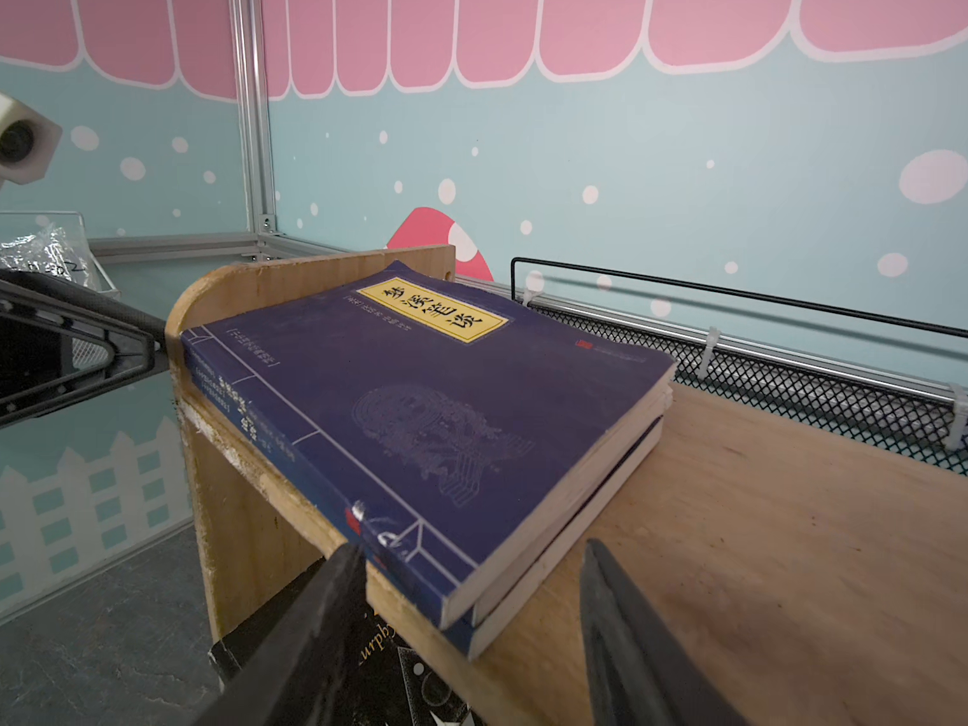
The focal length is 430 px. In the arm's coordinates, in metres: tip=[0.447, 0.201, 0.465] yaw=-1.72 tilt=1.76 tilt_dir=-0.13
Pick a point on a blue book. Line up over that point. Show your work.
Blue book: pixel (446, 417)
Going straight down, the gripper lands at: (466, 579)
Gap right in the image ~ -0.007 m
Gap up in the image ~ 0.057 m
Image right, in the arm's axes = (cos(yaw), sin(yaw)) = (cos(-1.72), sin(-1.72)) = (-0.149, -0.989)
Image up, in the arm's axes = (-sin(yaw), cos(yaw)) = (0.989, -0.149)
Move = gap right * image right + gap up * image up = -0.007 * (-0.149, -0.989) + 0.057 * (0.989, -0.149) = (0.057, -0.002) m
Target = tip + move = (0.447, 0.201) + (0.057, -0.002) = (0.504, 0.199) m
Distance to move = sqrt(0.057**2 + (-0.002)**2) = 0.057 m
Lined up before the move (within 0.02 m)? 0.057 >= 0.02, so no
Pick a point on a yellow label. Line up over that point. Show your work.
Yellow label: pixel (425, 305)
Going straight down, the gripper lands at: (466, 579)
Gap right in the image ~ -0.025 m
Gap up in the image ~ 0.155 m
Image right, in the arm's axes = (cos(yaw), sin(yaw)) = (cos(-1.72), sin(-1.72)) = (-0.149, -0.989)
Image up, in the arm's axes = (-sin(yaw), cos(yaw)) = (0.989, -0.149)
Move = gap right * image right + gap up * image up = -0.025 * (-0.149, -0.989) + 0.155 * (0.989, -0.149) = (0.157, 0.002) m
Target = tip + move = (0.447, 0.201) + (0.157, 0.002) = (0.604, 0.203) m
Distance to move = sqrt(0.157**2 + 0.002**2) = 0.157 m
Lined up before the move (within 0.02 m)? 0.157 >= 0.02, so no
